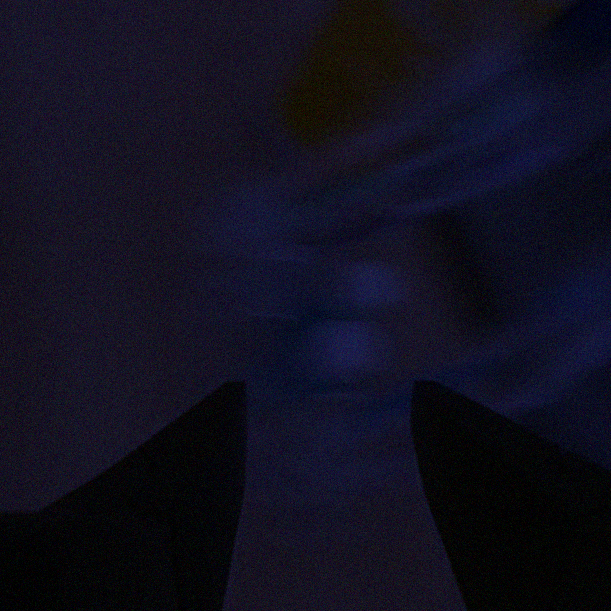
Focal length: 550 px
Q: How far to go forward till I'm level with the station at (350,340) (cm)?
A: 11.6 cm
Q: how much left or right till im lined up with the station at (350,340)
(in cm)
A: Right 2.1 cm
